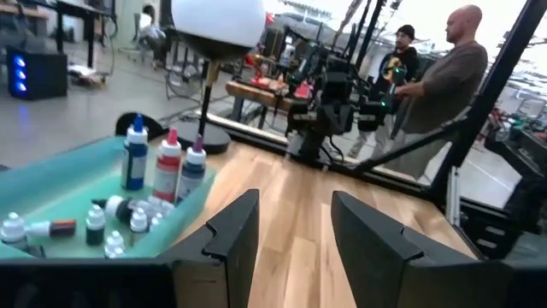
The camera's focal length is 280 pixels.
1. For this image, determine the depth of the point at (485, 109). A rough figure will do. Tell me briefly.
0.7 meters or so.
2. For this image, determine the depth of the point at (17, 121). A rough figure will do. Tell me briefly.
2.4 meters or so.
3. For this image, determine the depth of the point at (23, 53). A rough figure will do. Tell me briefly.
2.7 meters or so.
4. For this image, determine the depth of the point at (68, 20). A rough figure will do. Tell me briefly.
3.8 meters or so.
